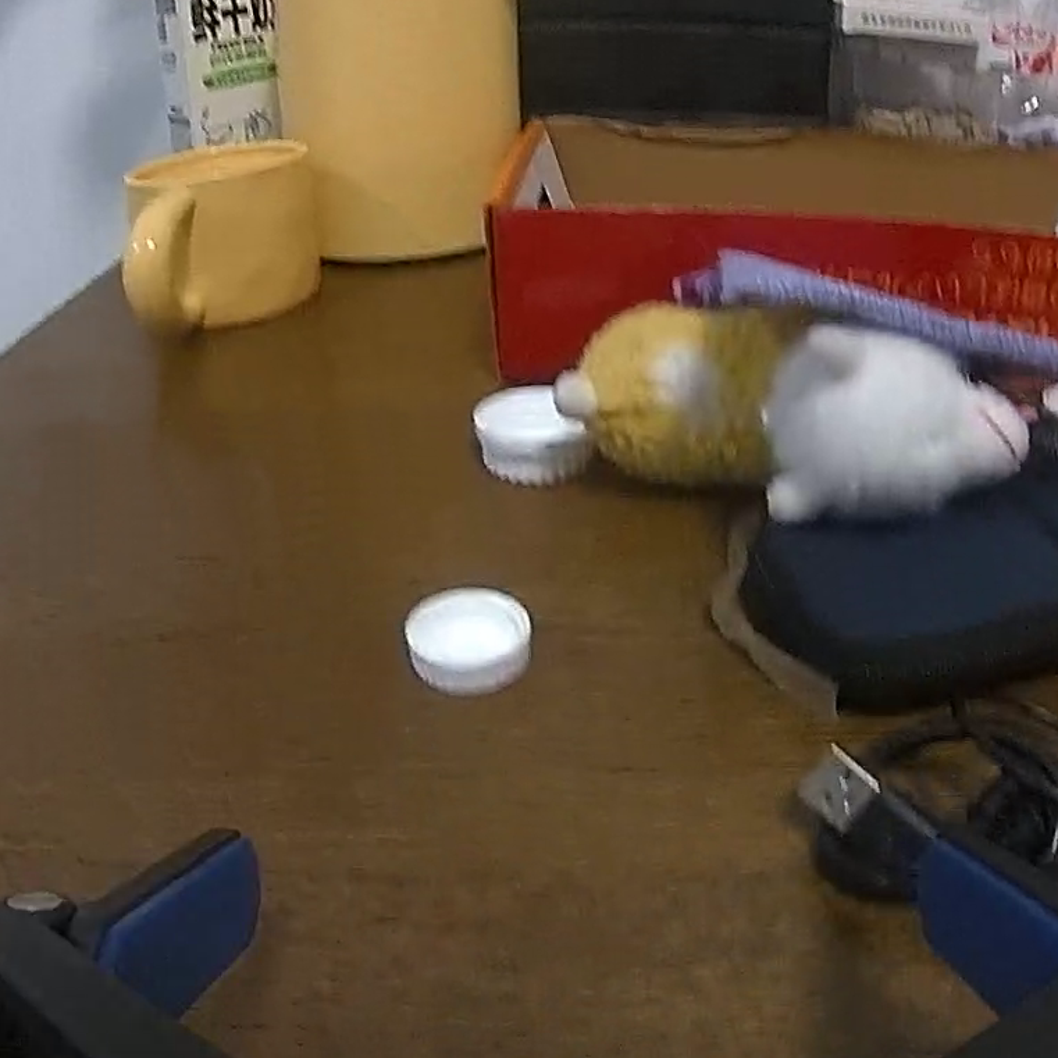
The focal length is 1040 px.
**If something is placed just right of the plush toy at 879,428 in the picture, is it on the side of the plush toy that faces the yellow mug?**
No

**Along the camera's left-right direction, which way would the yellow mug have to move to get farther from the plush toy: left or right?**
Left

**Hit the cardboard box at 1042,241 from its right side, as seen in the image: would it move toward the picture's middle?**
Yes

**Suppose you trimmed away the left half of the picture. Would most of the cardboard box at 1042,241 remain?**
Yes

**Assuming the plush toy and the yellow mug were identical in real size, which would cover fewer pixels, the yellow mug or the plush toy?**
The yellow mug

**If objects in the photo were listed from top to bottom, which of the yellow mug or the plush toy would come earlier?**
The yellow mug

